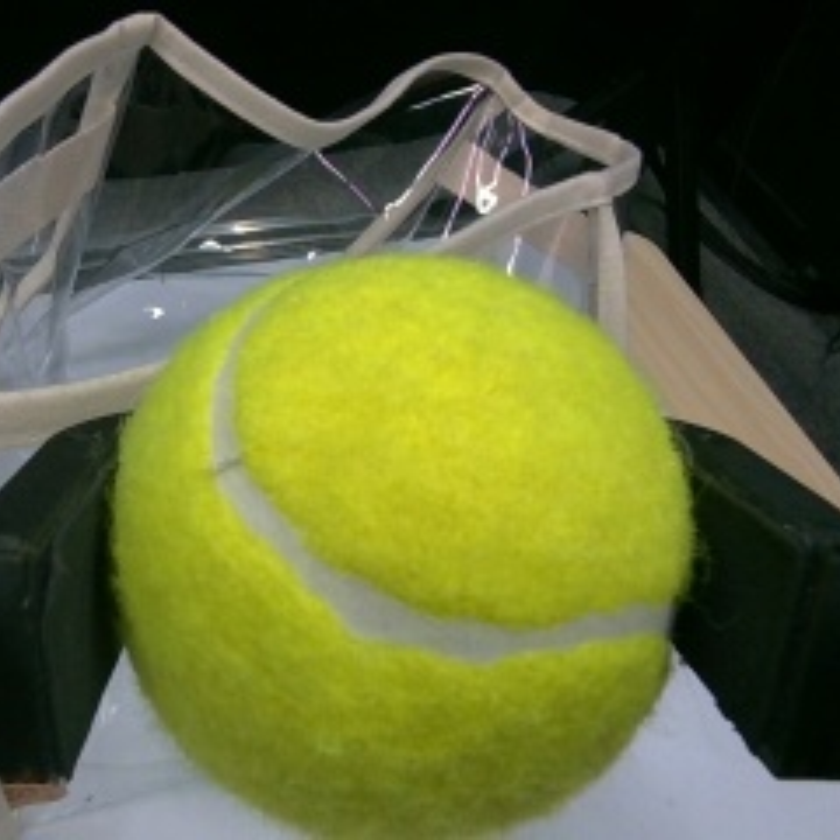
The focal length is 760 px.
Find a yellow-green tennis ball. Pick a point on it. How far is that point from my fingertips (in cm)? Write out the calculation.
Where the fingertips would meet: at (380, 463), depth ≈ 11.2 cm
Yellow-green tennis ball: at (400, 547), depth ≈ 6.6 cm
Ahead = object depth - fingertip depth = 6.6 - 11.2 = -4.6 cm
Right of the fingertips ≈ -0.2 cm
Down from the fingertips ≈ 0.5 cm
Distance = √(ahead² + right² + down²) = √((-4.6)² + (-0.2)² + 0.5²) = 4.6 cm
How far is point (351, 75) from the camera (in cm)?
130.0
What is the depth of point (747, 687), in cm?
7.6
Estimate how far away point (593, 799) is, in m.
0.299
